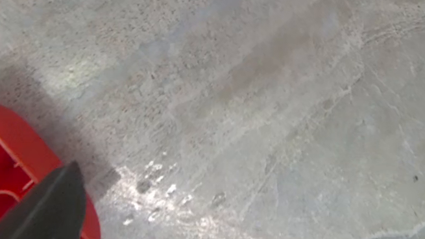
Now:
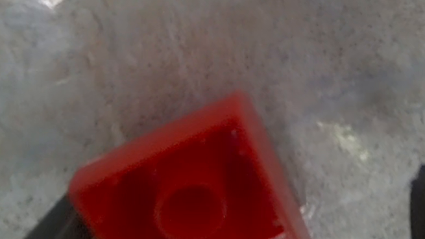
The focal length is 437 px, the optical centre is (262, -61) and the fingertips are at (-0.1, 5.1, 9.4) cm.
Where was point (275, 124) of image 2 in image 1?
[47, 125]
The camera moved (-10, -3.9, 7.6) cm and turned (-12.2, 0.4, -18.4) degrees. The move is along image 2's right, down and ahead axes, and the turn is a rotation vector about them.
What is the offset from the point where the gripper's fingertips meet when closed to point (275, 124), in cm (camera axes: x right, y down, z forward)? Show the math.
Same point in image 1: (47, 125)
Lens distortion: small
Without the rotation = (47, 125) rotated by (12.2, -0.4, 18.4) degrees = (22, -48)
Shift in x = 22 - 275 = -253 px
Pixels from centre = 22 - 262 = -240 px
Depth = (focal length · move right - pixels from centre · move ahead) / shift = (437 · (-10) - (-240) · 7.6) / (-253) = (-4370 - (-1824)) / (-253) = -2546 / (-253) = 10.1 cm
Right of the camera ≈ 0.3 cm
Down from the camera ≈ 4.0 cm
Offset = (right, down, depth) - fingertips = (0.3, 4.0, 10.1) - (-0.1, 5.1, 9.4) = (0.4, -1.1, 0.7) cm
Between the fingers? maybe
